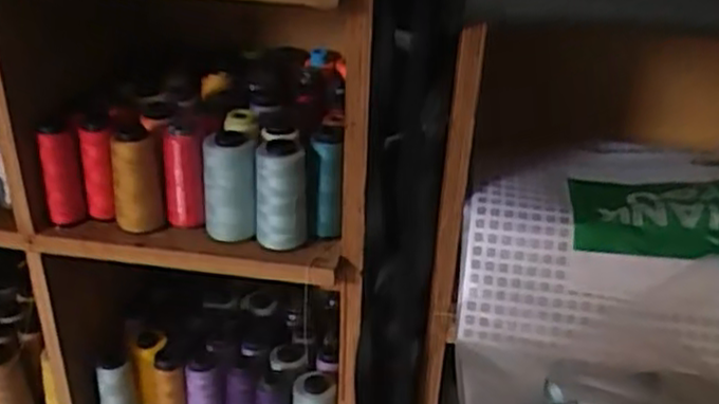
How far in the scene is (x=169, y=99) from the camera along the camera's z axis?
0.80 meters

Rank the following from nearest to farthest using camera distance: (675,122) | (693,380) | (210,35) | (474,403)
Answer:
(693,380) → (474,403) → (210,35) → (675,122)

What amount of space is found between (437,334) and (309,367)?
20.5 cm

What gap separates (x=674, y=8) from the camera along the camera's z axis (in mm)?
645

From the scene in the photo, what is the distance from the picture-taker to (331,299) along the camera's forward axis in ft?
3.44

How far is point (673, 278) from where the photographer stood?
2.221 feet

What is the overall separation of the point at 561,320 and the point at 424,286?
16.2 centimetres

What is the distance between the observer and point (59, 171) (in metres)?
0.77

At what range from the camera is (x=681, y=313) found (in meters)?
0.67

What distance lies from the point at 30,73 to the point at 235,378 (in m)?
0.42

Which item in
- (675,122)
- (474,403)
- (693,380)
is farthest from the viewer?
(675,122)

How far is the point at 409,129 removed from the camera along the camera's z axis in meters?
0.70

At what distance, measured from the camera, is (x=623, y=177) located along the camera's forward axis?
0.78m

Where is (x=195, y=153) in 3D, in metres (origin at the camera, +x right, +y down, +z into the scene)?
(-0.164, -0.048, 0.756)

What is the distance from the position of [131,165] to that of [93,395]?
1.115 feet

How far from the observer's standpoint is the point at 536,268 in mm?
700

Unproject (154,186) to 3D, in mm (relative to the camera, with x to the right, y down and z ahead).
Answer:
(-209, -16, 772)

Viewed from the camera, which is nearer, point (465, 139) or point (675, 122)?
point (465, 139)

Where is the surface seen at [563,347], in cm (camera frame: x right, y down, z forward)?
(18.3, 13.1, 68.0)

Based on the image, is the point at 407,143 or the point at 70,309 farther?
the point at 70,309

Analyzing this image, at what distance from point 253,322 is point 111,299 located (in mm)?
190

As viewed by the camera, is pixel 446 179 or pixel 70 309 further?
pixel 70 309

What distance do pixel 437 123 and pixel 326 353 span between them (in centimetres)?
37.3
